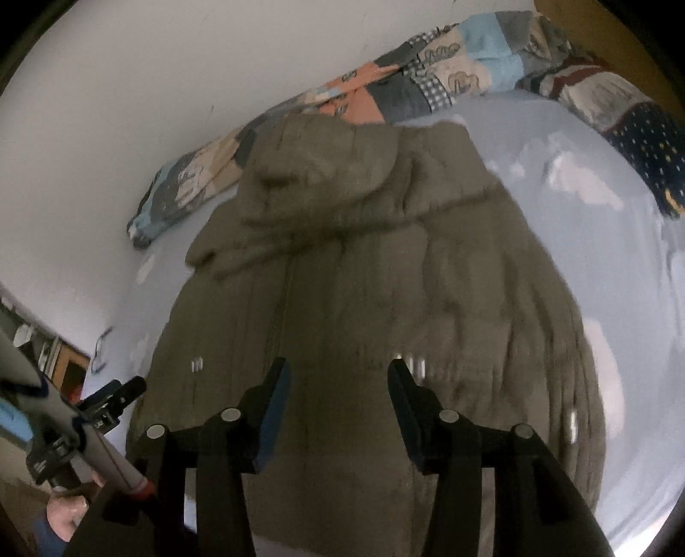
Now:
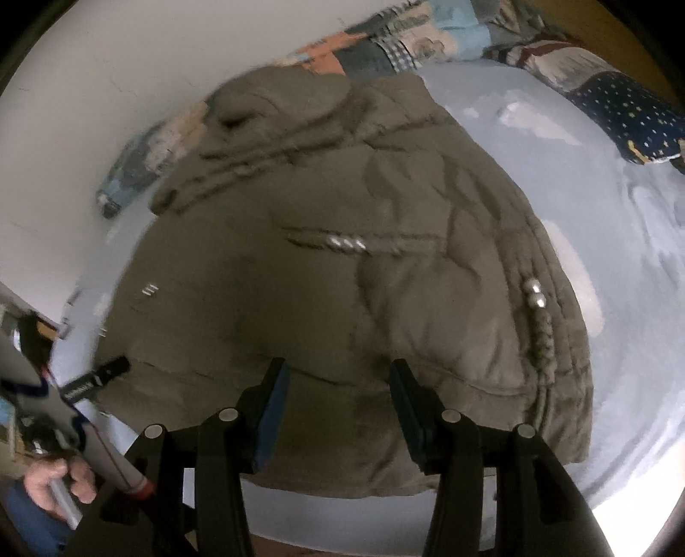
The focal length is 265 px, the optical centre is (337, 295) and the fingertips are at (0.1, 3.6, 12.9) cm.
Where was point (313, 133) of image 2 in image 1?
[362, 208]
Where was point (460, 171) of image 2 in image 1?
[519, 277]
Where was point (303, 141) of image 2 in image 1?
[352, 217]
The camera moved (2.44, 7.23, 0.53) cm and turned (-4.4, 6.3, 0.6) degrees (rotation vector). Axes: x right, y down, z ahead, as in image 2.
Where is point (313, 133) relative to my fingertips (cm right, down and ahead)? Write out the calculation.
In image 1: (362, 208)
Lens distortion: too large to triangulate
Depth ≈ 25.7 cm
Right of the camera ≈ -2.7 cm
Down from the camera ≈ -18.3 cm
From the fingertips = (right, down, depth) − fingertips = (-2.7, -18.3, 25.7) − (0.1, 3.6, 12.9) = (-2.8, -21.9, 12.8) cm
Would closing now pinch that exact spot? no
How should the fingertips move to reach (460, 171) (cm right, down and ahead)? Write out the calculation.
In image 1: (519, 277)
Lens distortion: too large to triangulate
Depth ≈ 18.5 cm
Right of the camera ≈ 10.3 cm
Down from the camera ≈ -10.3 cm
From the fingertips = (right, down, depth) − fingertips = (10.3, -10.3, 18.5) − (0.1, 3.6, 12.9) = (10.2, -13.9, 5.6) cm
Would closing now pinch that exact spot? no
